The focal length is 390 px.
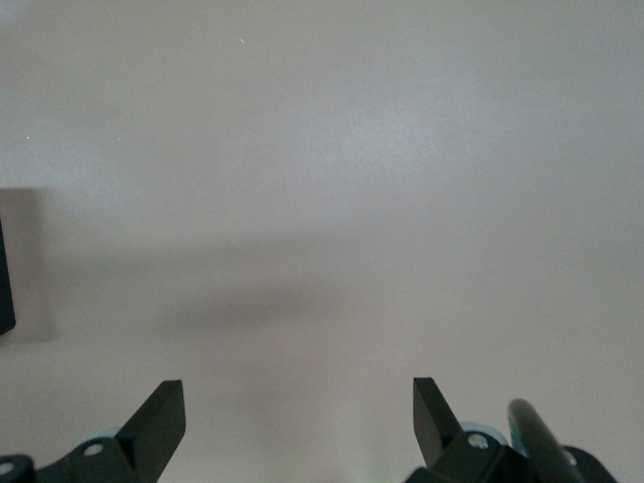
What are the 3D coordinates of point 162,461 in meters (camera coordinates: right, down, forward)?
(-0.053, 0.072, 0.126)

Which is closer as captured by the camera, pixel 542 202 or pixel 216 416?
pixel 542 202

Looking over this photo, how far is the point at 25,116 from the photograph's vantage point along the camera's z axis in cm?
58.9

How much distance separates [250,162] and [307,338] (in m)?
0.29

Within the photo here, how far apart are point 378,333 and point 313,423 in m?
0.19

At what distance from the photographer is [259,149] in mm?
593

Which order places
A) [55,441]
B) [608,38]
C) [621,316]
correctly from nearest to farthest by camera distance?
1. [608,38]
2. [621,316]
3. [55,441]

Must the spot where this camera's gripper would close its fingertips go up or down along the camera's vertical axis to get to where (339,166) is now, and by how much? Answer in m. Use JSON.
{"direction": "up", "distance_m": 0.177}

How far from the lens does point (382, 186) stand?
59.8cm

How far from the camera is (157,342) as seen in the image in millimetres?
640

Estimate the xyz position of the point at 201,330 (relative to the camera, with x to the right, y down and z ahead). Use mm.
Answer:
(-201, 143, 636)

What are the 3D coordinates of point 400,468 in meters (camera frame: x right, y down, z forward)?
(0.132, 0.391, 0.670)

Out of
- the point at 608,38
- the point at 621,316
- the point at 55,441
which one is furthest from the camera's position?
the point at 55,441

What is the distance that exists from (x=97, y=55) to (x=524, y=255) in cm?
72.1

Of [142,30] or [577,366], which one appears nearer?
[142,30]

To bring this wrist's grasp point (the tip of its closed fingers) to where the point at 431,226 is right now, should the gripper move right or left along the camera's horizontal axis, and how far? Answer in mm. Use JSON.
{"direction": "right", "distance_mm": 177}

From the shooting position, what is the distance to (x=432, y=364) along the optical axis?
0.64 meters

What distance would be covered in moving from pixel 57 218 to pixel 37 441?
1.289 ft

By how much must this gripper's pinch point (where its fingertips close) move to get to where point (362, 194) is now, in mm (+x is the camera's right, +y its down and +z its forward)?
(70, -134, 437)

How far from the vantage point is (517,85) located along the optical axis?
57.3cm

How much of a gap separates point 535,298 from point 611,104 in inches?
12.29

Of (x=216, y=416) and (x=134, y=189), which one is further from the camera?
(x=216, y=416)

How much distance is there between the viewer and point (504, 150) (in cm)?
58.8

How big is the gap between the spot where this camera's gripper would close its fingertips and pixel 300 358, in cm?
49.6

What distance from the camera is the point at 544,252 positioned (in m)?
0.61

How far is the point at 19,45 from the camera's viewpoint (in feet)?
1.89

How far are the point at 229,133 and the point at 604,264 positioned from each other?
2.034 feet
